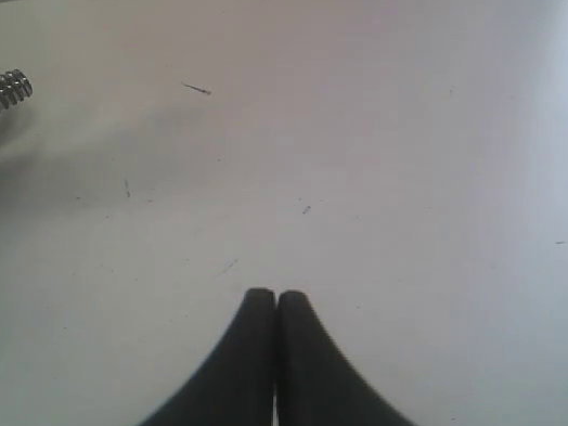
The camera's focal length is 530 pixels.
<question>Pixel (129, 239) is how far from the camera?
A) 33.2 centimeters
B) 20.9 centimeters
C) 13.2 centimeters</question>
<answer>A) 33.2 centimeters</answer>
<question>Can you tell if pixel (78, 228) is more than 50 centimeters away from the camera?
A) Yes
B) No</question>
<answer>B) No</answer>
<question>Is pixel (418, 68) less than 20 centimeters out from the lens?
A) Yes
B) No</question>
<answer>B) No</answer>
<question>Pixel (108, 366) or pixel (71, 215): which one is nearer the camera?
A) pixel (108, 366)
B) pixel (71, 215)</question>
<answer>A) pixel (108, 366)</answer>
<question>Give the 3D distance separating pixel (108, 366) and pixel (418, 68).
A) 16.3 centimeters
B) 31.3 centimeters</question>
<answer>B) 31.3 centimeters</answer>
